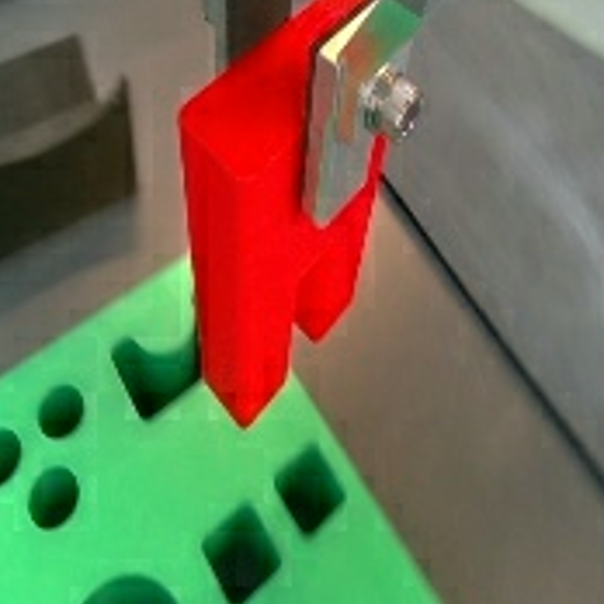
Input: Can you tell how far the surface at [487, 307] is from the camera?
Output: Around 14.8 inches
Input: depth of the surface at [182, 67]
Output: Around 17.8 inches
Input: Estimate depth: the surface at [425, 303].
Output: Around 15.0 inches
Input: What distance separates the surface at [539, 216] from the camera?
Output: Around 14.4 inches
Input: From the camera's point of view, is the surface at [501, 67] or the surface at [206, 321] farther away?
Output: The surface at [501, 67]
